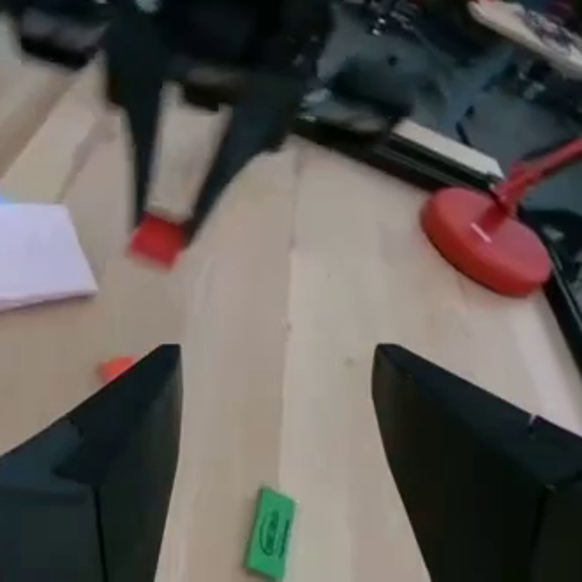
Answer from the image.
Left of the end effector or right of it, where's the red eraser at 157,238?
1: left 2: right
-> 1
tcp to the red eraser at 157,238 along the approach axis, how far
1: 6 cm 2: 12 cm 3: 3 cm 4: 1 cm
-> 2
